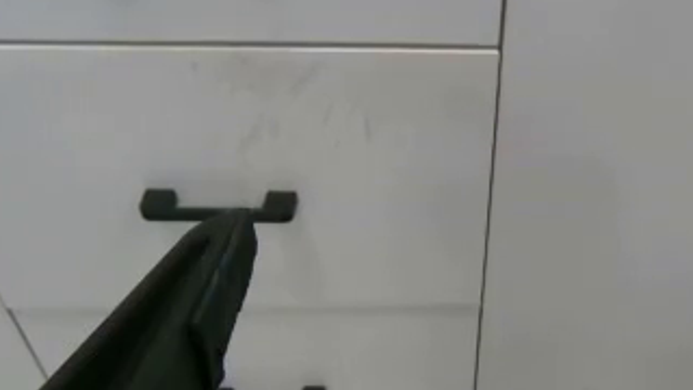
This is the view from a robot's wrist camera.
Query: I need to know which of pixel (665, 323) and pixel (276, 46) is farther from the camera.
Result: Farther: pixel (665, 323)
Query: In this picture, how far from the camera is the drawers seen at (200, 131)? (Unit: centimeters)
Result: 48.6 cm or so.
Query: Which is the far one, pixel (271, 53) or pixel (373, 297)?
Result: I think pixel (373, 297).
Query: quick q: pixel (689, 369) under 100 cm from the cam?
Result: Yes
Query: How far does the camera sit from pixel (600, 248)? (Unit: centimeters)
Result: It's about 50.7 cm away.
Query: the depth at pixel (46, 317)? (Unit: centimeters)
Result: Pixel (46, 317) sits about 60.5 cm away.
Query: Next, the distance between the drawers seen at (200, 131) and pixel (271, 53). (Unit: centimeters)
Result: Looks like 7.6 cm.
